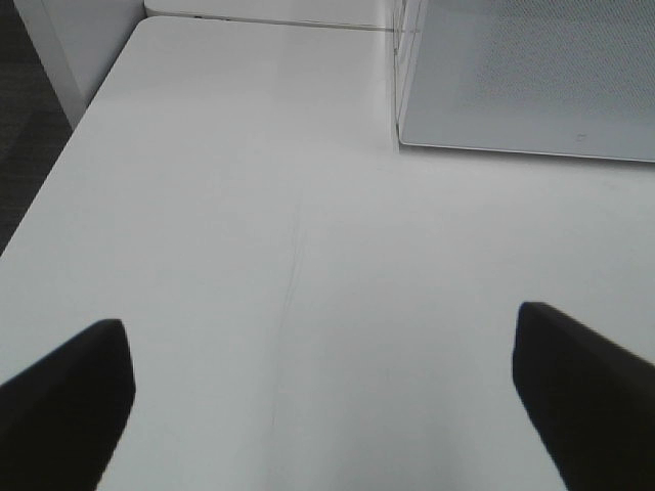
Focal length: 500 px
Estimate the true distance between the point at [559, 211] and the point at [511, 35].
(A) 0.174 m (B) 0.089 m
-> A
In terms of depth, which comes first from the camera: the point at [398, 62] or the point at [511, 35]?
(A) the point at [511, 35] (B) the point at [398, 62]
-> A
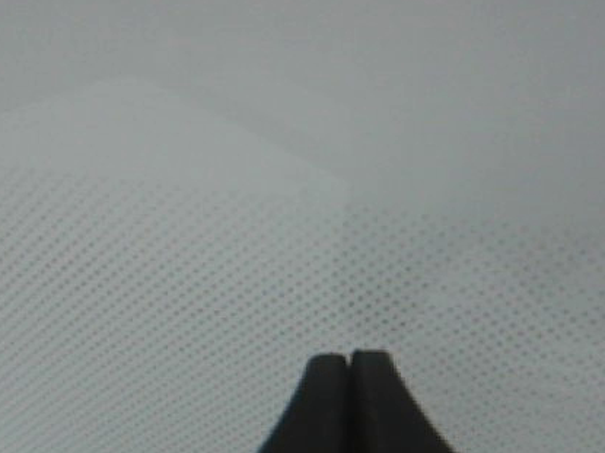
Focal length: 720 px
Estimate the true distance between the point at [213, 178] and the point at [286, 163].
-> 0.023 m
